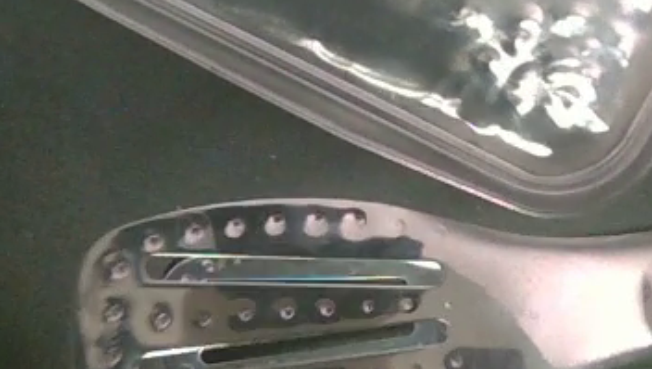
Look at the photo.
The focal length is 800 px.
<question>Which of the point at (543, 260) or the point at (84, 264) is the shorter distance from the camera?
(1) the point at (543, 260) (2) the point at (84, 264)</question>
<answer>1</answer>
<question>Tell me the distance between the camera and the point at (439, 62).
(1) 390 millimetres (2) 250 millimetres (3) 160 millimetres (4) 103 millimetres</question>
<answer>3</answer>
<question>Order the point at (34, 186) and the point at (338, 249) by distance to the camera: which is closest?
(1) the point at (34, 186) (2) the point at (338, 249)</question>
<answer>2</answer>
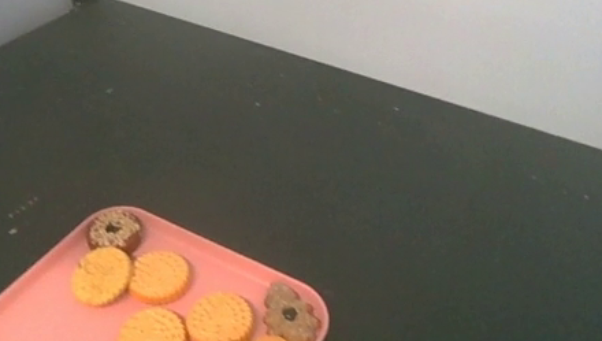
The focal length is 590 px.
<question>Which of the point at (405, 212) or the point at (207, 62) is the shorter distance from the camera?
(1) the point at (405, 212) (2) the point at (207, 62)</question>
<answer>1</answer>
<question>Tell me the distance between the camera and the point at (215, 163).
(1) 170 millimetres (2) 314 millimetres (3) 580 millimetres (4) 1071 millimetres</question>
<answer>3</answer>
<question>Order the point at (601, 58) and the point at (367, 326) by distance to the camera: which is closest?
(1) the point at (601, 58) (2) the point at (367, 326)</question>
<answer>2</answer>
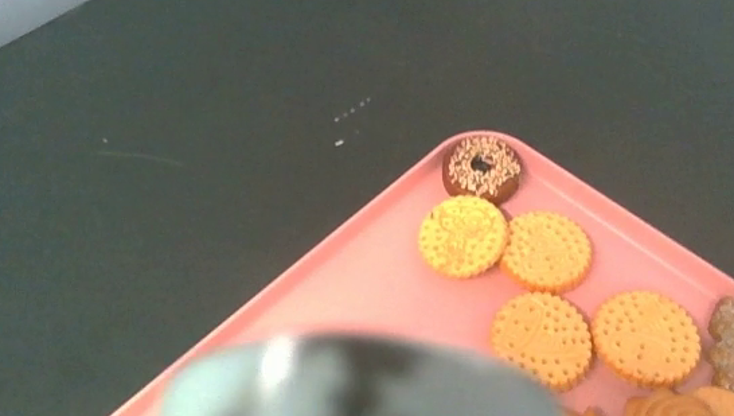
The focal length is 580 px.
<question>Which of the point at (430, 294) or the point at (425, 45) is the shorter distance from the camera?
(1) the point at (425, 45) (2) the point at (430, 294)</question>
<answer>2</answer>
<question>Tell me the distance between the camera and the point at (674, 166).
(1) 344 millimetres (2) 887 millimetres (3) 1423 millimetres (4) 552 millimetres</question>
<answer>1</answer>
<question>Order the point at (721, 221) and the point at (623, 376) by distance to the camera: which is closest?
(1) the point at (623, 376) (2) the point at (721, 221)</question>
<answer>1</answer>
